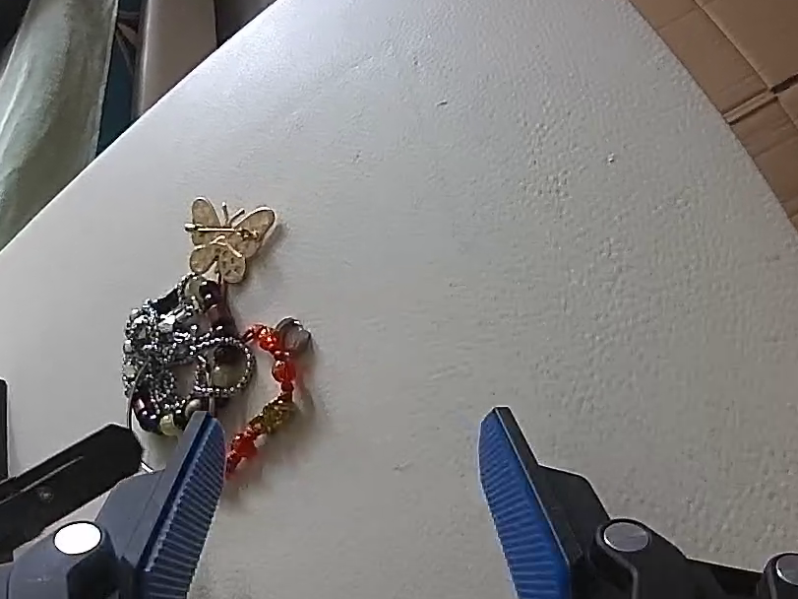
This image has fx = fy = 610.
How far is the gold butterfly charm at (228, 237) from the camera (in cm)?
24.2
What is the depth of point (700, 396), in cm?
11.7
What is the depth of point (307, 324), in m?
0.20
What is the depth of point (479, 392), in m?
0.15
